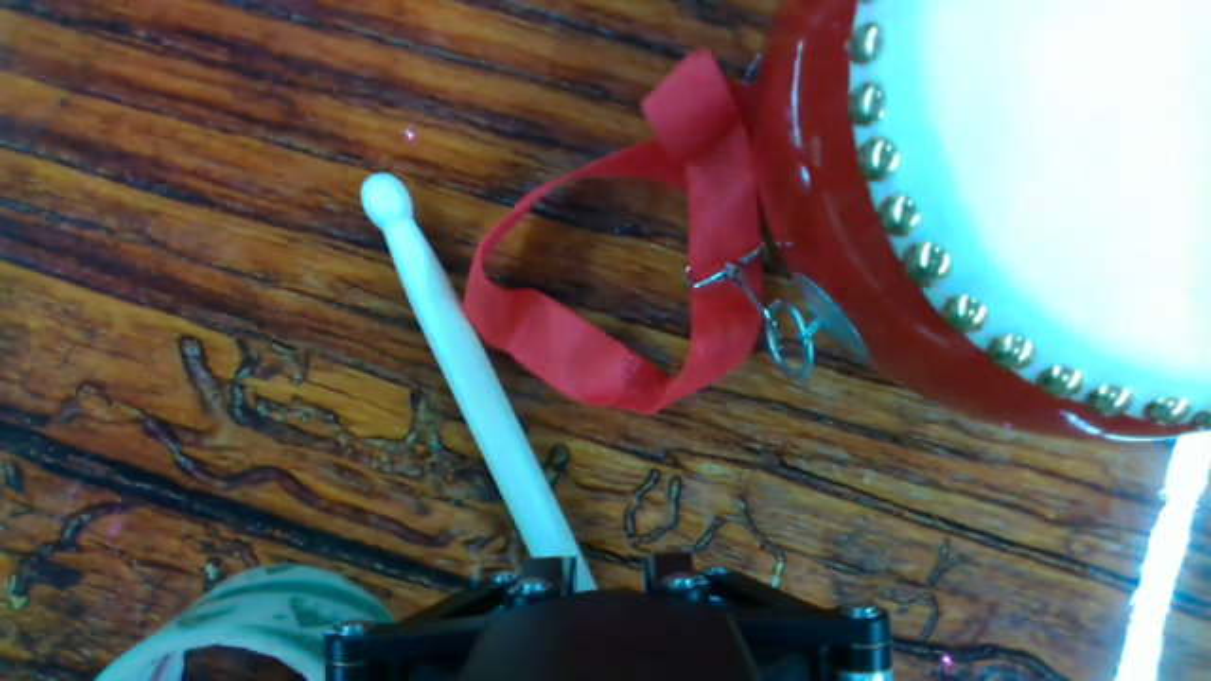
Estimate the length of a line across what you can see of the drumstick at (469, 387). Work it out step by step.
Physical span ≈ 1.5 cm
Opposite edges: (455, 395), (496, 375)
Apparent span = √((496 − 455)² + (395 − 375)²) = 46 px
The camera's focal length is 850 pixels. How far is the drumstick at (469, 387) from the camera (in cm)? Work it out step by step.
Distance = focal length × physical span ÷ apparent span = 850 × 1.5 ÷ 46 = 27.7 cm
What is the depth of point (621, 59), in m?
0.292
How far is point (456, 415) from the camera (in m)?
0.292
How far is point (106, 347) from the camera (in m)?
0.286
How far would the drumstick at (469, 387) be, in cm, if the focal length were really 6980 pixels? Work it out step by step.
Distance = focal length × physical span ÷ apparent span = 6980 × 1.5 ÷ 46 = 227.6 cm
